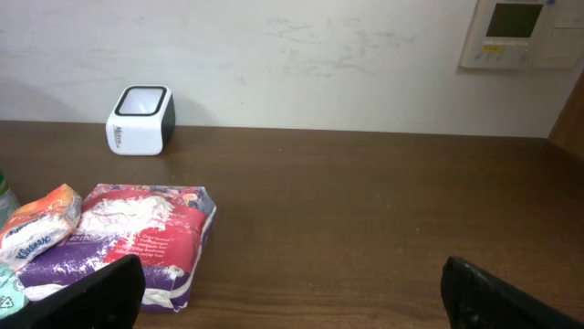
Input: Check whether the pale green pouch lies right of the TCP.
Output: No
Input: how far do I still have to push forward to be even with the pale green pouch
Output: 3.8 in
